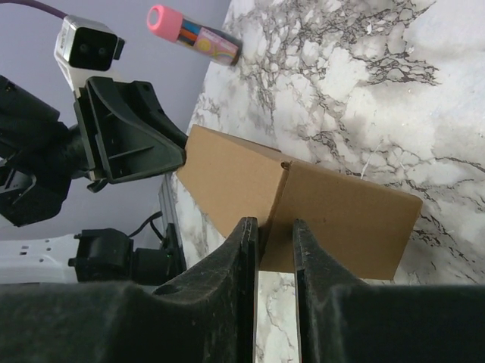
To be in line with the cardboard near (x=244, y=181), the fingertips should slide 2 cm left.
Depth-wise, along the approach, the cardboard lies in front of the fingers by 3 cm.
